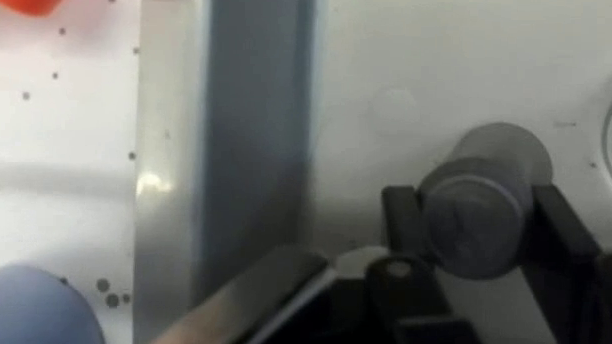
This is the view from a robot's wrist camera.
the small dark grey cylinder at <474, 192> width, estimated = 24 mm.
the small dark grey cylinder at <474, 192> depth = 160 mm.
